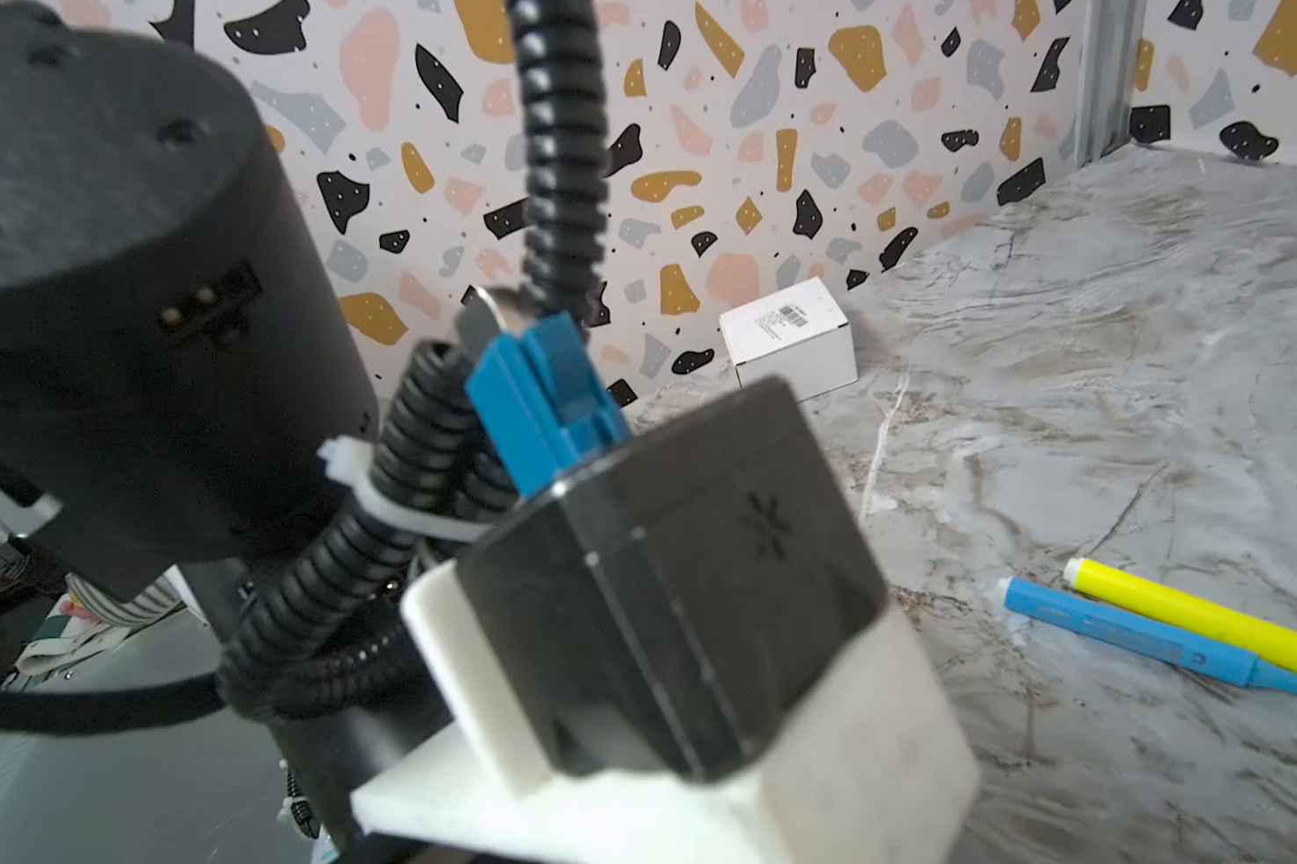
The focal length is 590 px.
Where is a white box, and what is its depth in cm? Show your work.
Location: (791, 331)
Endpoints: (735, 366), (849, 324)
Size in the image = √((849 − 735)² + (366 − 324)²) = 121 px
Actual size ≈ 9.1 cm
Depth = focal length × actual size / size in the image = 590 × 9.1 / 121 = 44.4 cm
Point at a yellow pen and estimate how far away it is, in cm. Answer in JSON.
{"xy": [1285, 647], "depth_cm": 24.4}
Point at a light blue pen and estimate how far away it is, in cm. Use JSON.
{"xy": [1114, 625], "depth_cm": 27.3}
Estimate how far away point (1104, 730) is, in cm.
25.7
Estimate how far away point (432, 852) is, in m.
0.094
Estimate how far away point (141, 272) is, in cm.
7.3
